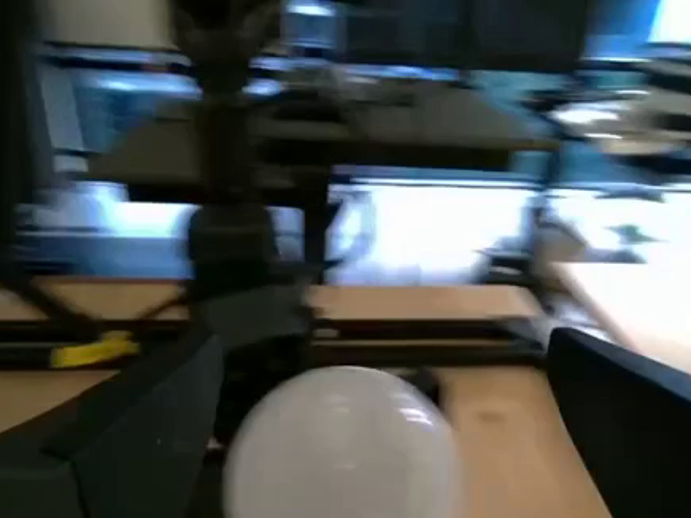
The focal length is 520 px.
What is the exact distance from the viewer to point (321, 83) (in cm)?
95.7

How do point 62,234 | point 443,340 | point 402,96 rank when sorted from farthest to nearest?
1. point 62,234
2. point 402,96
3. point 443,340

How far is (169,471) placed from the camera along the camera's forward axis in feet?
0.268

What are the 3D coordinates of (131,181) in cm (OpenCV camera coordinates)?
(-34.6, -12.5, 82.5)

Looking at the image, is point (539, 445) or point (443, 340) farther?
point (443, 340)

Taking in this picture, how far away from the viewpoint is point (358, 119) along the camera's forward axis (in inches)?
34.56

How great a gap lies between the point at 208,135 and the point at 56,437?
1.007 feet

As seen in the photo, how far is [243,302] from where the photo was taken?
9.29 inches

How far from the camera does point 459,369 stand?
1.999 feet

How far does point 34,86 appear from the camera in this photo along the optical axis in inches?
92.74

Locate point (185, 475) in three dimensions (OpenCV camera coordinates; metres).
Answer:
(-0.027, 0.037, 0.087)

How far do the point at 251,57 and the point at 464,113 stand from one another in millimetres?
710

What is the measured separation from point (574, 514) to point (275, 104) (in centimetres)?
71.6

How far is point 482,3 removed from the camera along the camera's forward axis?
47.19 inches

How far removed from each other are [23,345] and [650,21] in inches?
140.30

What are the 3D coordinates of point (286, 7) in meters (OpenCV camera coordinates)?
(-0.045, -0.193, 0.394)

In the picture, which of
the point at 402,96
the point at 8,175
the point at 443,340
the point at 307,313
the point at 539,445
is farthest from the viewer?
the point at 8,175

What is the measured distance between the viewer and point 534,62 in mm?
2955

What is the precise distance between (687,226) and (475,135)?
2840mm

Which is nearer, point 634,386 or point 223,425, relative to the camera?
point 634,386

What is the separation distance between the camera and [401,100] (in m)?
1.014

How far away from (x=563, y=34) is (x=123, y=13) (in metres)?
2.340

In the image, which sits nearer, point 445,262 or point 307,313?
point 307,313
